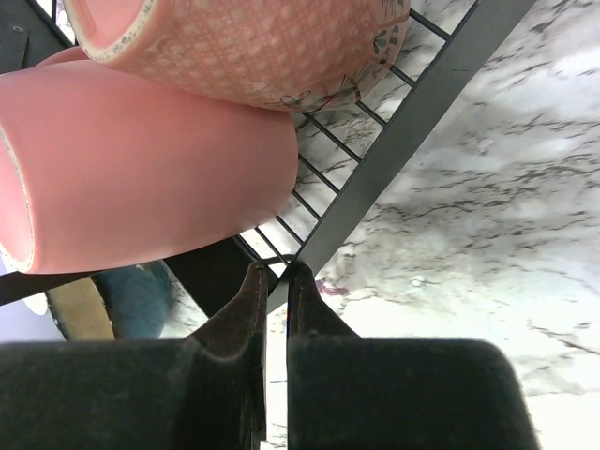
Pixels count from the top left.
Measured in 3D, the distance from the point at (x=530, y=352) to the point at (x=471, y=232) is 5.7 centimeters.
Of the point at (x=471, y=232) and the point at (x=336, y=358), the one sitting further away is the point at (x=471, y=232).
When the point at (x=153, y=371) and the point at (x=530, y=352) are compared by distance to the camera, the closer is the point at (x=153, y=371).
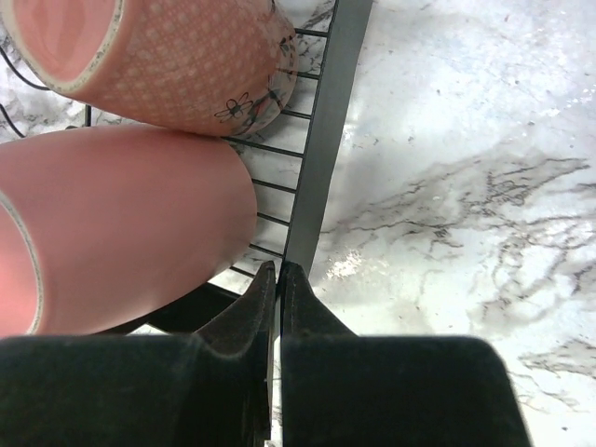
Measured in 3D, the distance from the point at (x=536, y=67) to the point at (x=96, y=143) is 17.6 centimeters.
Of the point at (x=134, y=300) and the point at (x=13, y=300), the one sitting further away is the point at (x=134, y=300).
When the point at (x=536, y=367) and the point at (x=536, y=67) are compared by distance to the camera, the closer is the point at (x=536, y=67).
